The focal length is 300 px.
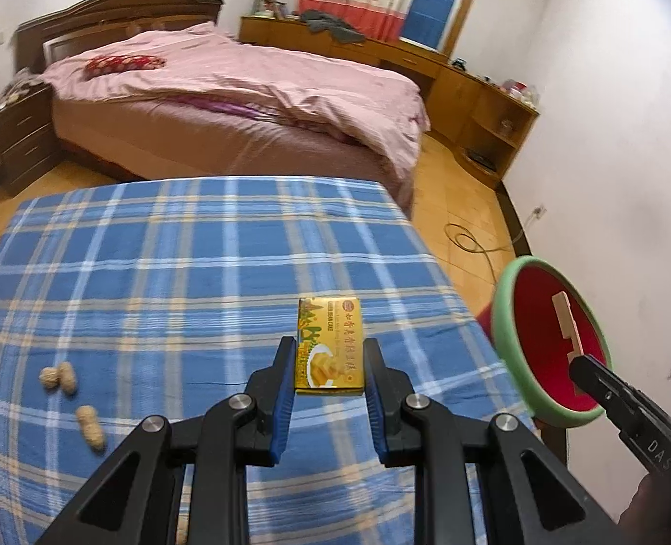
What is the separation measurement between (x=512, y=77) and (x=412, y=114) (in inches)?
91.44

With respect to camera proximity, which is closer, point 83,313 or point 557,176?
point 83,313

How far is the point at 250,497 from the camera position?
0.139 meters

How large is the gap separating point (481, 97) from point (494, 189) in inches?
33.07

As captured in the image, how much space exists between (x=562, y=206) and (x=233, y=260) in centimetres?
161.6

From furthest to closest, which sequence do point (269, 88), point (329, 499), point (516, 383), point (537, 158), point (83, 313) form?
point (537, 158), point (269, 88), point (516, 383), point (83, 313), point (329, 499)

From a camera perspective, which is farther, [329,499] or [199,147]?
[199,147]

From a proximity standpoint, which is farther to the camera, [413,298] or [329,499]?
[413,298]

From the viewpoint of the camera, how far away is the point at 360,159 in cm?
75.5

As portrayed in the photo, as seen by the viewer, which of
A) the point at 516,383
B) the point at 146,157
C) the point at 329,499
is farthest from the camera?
the point at 146,157

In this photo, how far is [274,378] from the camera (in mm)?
89

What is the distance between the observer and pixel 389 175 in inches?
29.96

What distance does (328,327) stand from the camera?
11.5 cm

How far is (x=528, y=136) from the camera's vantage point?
69.01 inches

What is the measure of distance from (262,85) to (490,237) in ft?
4.833

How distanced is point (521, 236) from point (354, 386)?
1.846 meters

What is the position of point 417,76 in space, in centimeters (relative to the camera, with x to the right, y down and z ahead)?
(83.3, -197.8, 242.9)

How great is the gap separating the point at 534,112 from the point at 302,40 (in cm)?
235.0

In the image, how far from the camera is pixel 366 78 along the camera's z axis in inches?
53.14

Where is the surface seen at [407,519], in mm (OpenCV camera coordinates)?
(49, 169, 145)

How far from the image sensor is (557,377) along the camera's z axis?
14.71 inches

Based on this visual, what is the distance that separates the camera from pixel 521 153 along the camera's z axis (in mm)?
1829

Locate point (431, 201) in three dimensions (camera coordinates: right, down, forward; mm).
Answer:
(576, -423, 1670)
